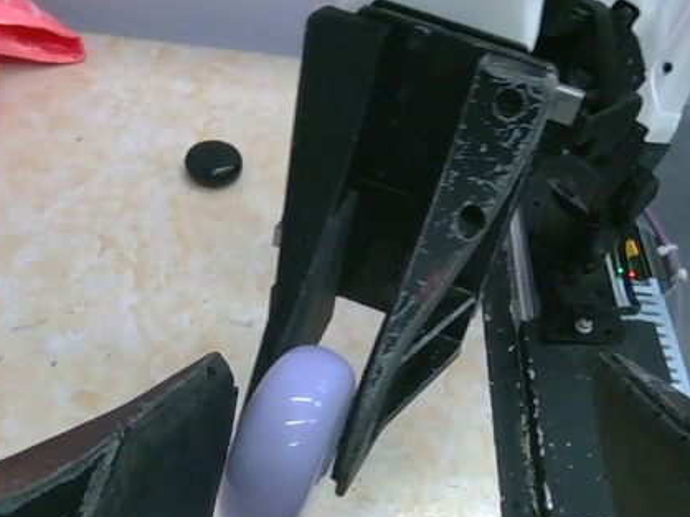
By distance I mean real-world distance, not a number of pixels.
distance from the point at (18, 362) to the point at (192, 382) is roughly 38.0 centimetres
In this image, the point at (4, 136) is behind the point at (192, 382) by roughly 47.3 centimetres.
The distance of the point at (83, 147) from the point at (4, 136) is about 6.9 centimetres.
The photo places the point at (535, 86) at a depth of 16.2 centimetres.
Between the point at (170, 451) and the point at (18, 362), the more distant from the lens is the point at (18, 362).
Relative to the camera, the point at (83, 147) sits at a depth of 59.9 centimetres.
